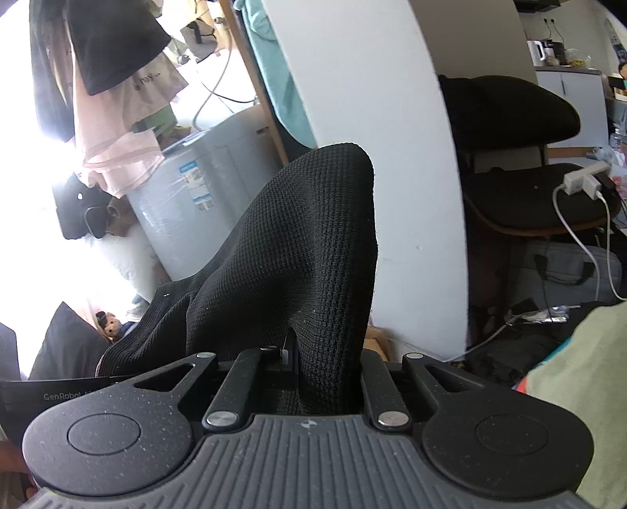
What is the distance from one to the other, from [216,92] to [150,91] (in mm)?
386

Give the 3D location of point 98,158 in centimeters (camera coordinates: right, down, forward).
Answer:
(-54.3, -27.0, 56.8)

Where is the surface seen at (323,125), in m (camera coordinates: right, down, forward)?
(0.026, -0.242, 0.471)

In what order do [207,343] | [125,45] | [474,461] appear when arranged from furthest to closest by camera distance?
[125,45] > [207,343] > [474,461]

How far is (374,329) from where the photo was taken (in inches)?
27.51

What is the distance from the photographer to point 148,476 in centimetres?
3.5

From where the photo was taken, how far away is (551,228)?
19.45 inches

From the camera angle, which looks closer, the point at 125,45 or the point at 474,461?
the point at 474,461

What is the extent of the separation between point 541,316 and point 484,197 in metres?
0.363

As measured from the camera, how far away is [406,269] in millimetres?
587

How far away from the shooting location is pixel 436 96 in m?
0.374

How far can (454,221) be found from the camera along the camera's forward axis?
0.487 metres

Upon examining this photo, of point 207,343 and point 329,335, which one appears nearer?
point 329,335

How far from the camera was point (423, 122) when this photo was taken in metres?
0.407

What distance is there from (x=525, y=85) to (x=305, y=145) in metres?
0.816

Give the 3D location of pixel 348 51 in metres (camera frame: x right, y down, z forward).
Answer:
(0.064, -0.341, 0.376)

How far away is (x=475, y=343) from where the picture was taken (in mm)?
705

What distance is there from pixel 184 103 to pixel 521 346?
138.1 cm

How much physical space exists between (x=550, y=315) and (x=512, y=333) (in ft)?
0.405

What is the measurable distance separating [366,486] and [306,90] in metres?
0.526

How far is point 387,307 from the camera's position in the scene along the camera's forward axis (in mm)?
659

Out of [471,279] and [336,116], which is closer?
[336,116]

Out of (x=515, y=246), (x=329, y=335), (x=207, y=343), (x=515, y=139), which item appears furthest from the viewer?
(x=515, y=139)
